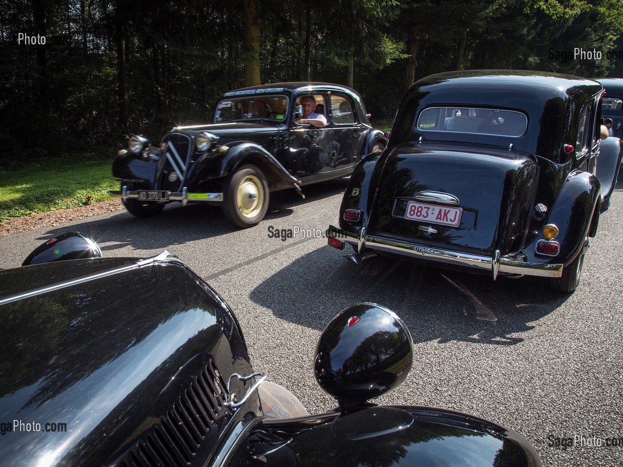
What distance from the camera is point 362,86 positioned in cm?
3028

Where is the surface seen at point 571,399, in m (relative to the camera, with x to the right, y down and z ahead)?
(1.52, 0.97, 2.75)

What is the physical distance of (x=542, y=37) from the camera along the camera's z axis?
103 feet

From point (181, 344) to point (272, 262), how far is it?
12.7 ft

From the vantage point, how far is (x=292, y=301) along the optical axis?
4120 millimetres

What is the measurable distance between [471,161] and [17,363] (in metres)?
3.76

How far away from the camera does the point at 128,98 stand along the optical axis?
19.5 m

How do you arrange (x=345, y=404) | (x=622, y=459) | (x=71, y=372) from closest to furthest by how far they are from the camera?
(x=71, y=372), (x=345, y=404), (x=622, y=459)

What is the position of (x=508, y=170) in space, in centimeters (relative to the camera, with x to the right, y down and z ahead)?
(164, -52, 392)

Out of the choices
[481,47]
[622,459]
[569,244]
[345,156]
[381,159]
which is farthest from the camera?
[481,47]

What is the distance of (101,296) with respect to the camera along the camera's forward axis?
4.66 ft

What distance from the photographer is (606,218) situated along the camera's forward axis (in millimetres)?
6753

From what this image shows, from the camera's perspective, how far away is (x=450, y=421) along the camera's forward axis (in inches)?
60.0

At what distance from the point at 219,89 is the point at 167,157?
55.0 feet

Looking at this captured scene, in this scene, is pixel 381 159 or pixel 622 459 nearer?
pixel 622 459

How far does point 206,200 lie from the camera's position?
6.12 m

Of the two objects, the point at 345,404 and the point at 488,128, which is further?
the point at 488,128

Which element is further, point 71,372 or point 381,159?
point 381,159

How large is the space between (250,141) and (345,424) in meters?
5.73

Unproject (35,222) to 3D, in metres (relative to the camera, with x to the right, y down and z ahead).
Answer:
(-4.13, -0.16, 6.96)

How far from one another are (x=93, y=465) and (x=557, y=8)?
29.1 meters

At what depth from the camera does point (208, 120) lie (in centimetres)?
2177

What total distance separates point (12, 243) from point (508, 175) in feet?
19.1
